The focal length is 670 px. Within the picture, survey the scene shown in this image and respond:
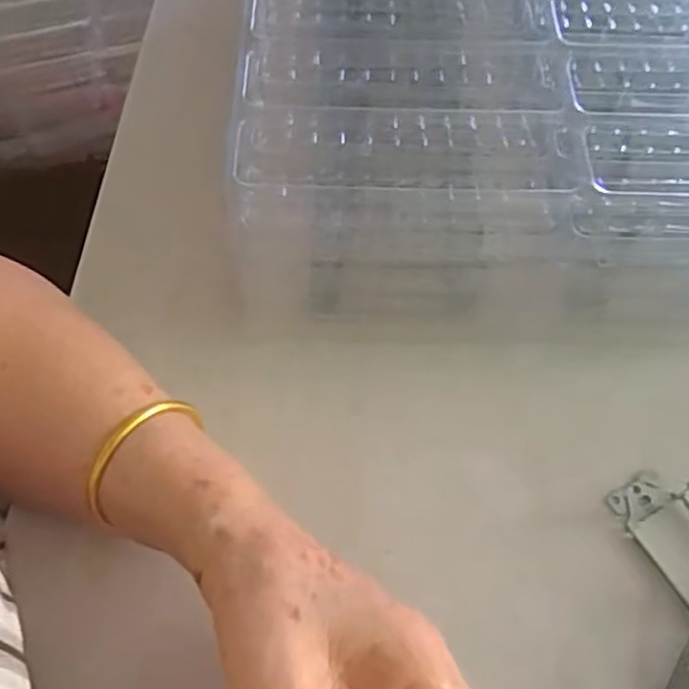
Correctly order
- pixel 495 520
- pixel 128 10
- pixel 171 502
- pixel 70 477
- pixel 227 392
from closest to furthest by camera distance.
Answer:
pixel 171 502 < pixel 70 477 < pixel 495 520 < pixel 227 392 < pixel 128 10

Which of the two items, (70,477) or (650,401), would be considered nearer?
(70,477)

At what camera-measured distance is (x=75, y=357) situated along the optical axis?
0.325 meters

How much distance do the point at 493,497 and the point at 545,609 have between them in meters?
0.060

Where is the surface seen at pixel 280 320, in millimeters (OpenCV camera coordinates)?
(-39, -15, 415)

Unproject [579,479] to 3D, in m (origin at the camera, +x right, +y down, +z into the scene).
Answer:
(0.128, 0.073, 0.360)

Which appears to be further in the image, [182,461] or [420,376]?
[420,376]

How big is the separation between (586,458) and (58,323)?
284mm

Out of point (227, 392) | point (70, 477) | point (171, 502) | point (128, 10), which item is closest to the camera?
point (171, 502)

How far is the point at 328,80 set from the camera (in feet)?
1.284

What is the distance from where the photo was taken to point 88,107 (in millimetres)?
744

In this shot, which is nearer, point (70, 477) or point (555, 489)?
point (70, 477)

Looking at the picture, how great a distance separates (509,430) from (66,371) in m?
0.229

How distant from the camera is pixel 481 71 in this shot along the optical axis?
1.252ft

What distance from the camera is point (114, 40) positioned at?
0.688m

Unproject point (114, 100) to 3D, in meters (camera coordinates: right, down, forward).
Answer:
(-0.250, -0.266, 0.751)

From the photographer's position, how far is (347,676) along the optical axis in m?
0.236

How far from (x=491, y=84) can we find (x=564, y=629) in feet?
0.972

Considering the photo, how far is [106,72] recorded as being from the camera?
2.351 ft

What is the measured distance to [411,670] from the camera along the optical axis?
234mm

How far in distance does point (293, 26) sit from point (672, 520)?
0.362 m

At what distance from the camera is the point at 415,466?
36.6 cm

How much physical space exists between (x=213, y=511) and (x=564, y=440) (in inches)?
7.81
